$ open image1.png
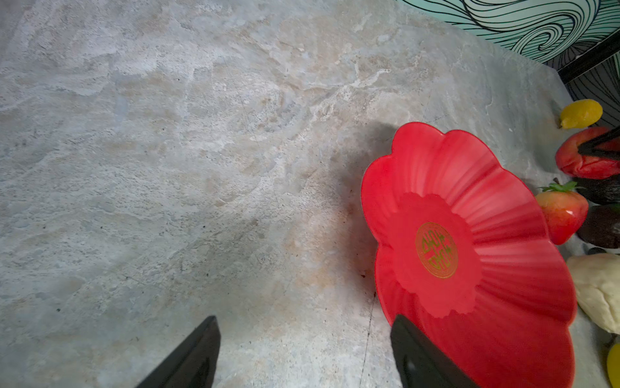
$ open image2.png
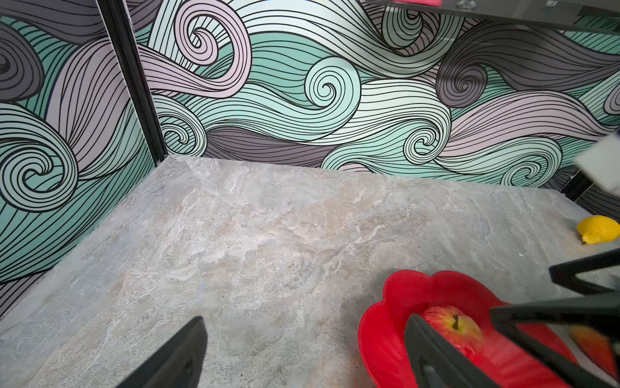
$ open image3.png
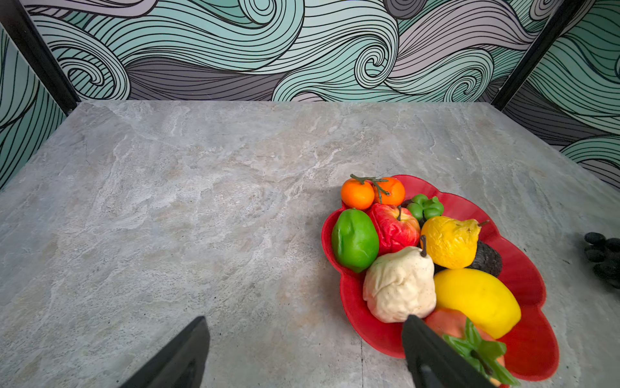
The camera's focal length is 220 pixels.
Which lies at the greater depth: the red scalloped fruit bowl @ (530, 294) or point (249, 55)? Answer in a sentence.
Of the two, the red scalloped fruit bowl @ (530, 294) and point (249, 55), the farther is point (249, 55).
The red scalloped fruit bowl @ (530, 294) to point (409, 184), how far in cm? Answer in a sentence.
distance from the red scalloped fruit bowl @ (530, 294) to point (409, 184) is roughly 18.0 cm
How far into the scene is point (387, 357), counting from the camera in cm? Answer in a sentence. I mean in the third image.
From the lens, point (387, 357) is about 23.1 cm away.
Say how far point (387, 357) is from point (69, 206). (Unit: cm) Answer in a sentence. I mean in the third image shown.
The vector from point (387, 357) to point (69, 206) has a length of 45.2 cm.
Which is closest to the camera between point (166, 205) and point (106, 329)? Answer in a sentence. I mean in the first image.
Checking point (166, 205) against point (106, 329), the one with less depth is point (106, 329).
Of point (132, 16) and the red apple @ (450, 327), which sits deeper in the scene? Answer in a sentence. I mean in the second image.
For point (132, 16) versus the red apple @ (450, 327), the deeper object is point (132, 16).
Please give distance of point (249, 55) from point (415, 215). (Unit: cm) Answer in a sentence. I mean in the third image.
Measured in 3D, the distance from point (249, 55) to point (415, 215) is 49.3 cm.
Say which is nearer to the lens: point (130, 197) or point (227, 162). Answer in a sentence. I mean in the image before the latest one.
Weighing point (130, 197) against point (227, 162) for camera distance, the nearer is point (130, 197).
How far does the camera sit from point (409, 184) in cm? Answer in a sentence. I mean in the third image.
The distance between the lens and point (409, 184) is 34.1 cm.
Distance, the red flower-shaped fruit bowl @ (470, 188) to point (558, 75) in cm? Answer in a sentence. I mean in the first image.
From the red flower-shaped fruit bowl @ (470, 188) to point (558, 75) it is 62.4 cm.
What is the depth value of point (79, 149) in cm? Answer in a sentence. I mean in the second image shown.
The distance from the camera to point (79, 149) is 40.0 cm.
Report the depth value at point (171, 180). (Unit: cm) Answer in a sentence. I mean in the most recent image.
In camera coordinates, point (171, 180) has a depth of 35.7 cm.
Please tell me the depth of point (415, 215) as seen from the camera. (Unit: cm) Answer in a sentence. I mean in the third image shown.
Point (415, 215) lies at roughly 28.5 cm from the camera.
